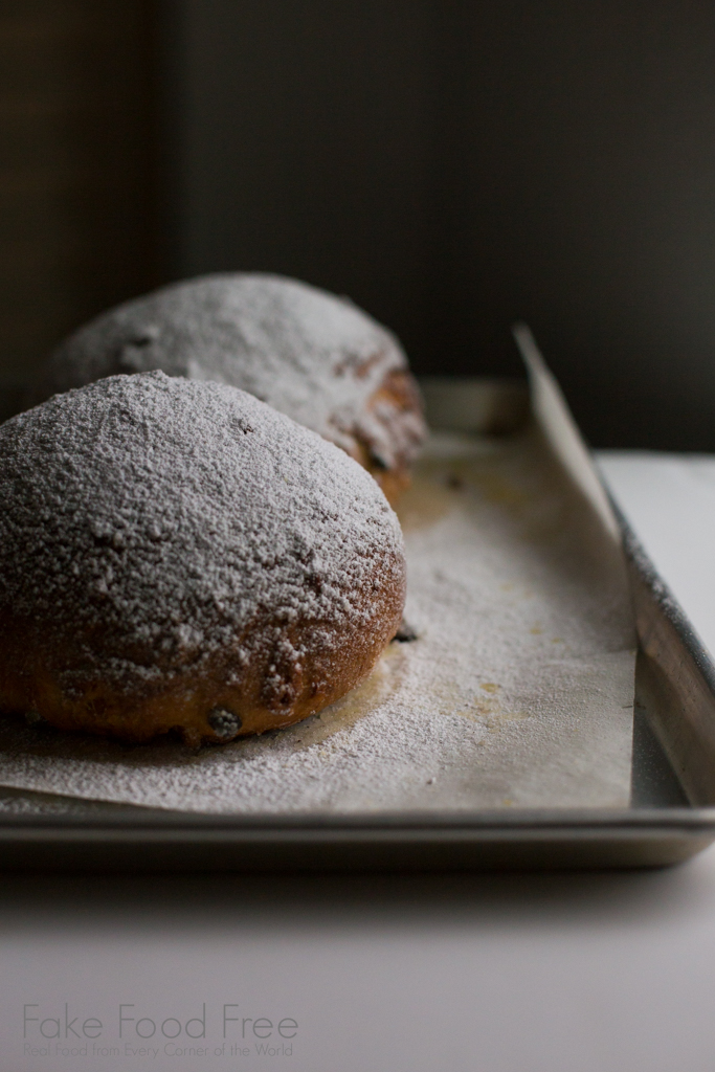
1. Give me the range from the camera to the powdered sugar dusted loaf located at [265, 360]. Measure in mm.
633 millimeters
